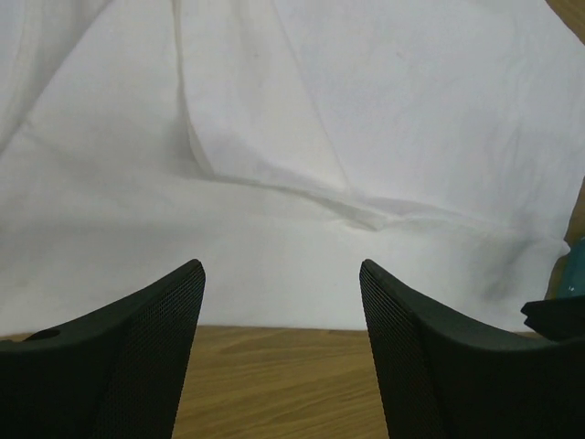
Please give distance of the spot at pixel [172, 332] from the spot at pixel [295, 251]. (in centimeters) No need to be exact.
About 16 cm.
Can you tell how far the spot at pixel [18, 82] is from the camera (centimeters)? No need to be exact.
About 17 cm.
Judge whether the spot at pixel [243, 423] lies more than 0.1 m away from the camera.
Yep.
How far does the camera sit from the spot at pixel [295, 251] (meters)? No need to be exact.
About 0.27 m.
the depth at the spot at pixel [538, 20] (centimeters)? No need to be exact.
About 37 cm.
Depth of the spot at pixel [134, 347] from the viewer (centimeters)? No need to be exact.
About 9 cm.
